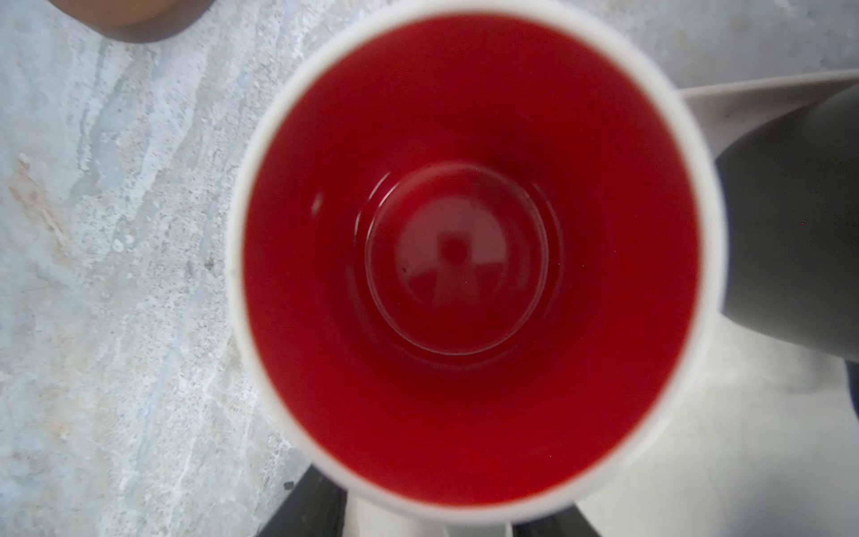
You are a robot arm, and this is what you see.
What forward advance puts the fingertips level with the red-lined mug located at (469, 261)? A rough figure will do.
Answer:
Roughly 5 cm
pointing at the red-lined mug located at (469, 261): required horizontal and vertical move
A rough figure will do.
Answer:
Right: 2 cm, then up: 4 cm
